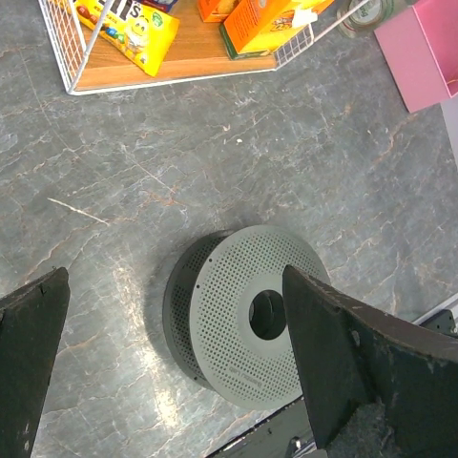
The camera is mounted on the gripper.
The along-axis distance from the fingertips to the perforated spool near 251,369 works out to 2.3in.
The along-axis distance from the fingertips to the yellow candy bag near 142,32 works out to 13.4in.
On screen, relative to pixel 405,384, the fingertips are higher.
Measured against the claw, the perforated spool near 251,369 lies right.
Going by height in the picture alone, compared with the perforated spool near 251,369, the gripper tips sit higher.
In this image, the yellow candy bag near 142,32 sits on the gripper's left.
